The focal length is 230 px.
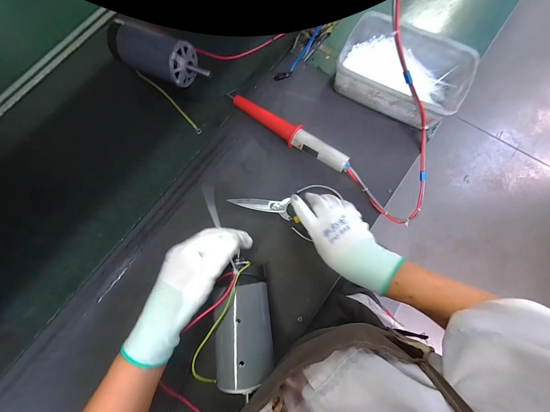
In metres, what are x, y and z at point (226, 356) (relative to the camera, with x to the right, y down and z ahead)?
(-0.066, 0.204, 0.315)

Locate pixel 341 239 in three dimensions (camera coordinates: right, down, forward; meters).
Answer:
(0.094, 0.048, 0.329)

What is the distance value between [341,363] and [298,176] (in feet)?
1.064

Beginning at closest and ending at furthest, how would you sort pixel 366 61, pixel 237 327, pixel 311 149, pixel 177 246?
pixel 177 246 → pixel 237 327 → pixel 311 149 → pixel 366 61

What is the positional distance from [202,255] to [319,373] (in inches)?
6.62

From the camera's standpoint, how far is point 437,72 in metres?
0.469

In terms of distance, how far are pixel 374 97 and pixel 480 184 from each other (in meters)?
1.196

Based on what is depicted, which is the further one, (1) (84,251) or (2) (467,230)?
(2) (467,230)

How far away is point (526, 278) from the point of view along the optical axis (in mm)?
1096

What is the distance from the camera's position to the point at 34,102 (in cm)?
49.8

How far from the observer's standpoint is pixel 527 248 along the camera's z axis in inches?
44.05

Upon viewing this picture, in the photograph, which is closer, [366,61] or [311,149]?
[311,149]

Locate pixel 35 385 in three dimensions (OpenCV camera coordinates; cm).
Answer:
(-38.9, 29.2, 37.7)

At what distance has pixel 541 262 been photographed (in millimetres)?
1111

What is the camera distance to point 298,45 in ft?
1.629

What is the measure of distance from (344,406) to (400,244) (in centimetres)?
115.5

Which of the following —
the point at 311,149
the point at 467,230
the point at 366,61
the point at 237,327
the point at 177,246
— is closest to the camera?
the point at 177,246

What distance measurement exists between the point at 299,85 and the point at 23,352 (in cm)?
68.7

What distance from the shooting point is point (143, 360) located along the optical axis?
230 mm

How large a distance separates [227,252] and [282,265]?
0.150 metres

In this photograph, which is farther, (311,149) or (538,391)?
(311,149)

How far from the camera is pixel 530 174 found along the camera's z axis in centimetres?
124.9

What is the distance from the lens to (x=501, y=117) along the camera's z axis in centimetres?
140.4
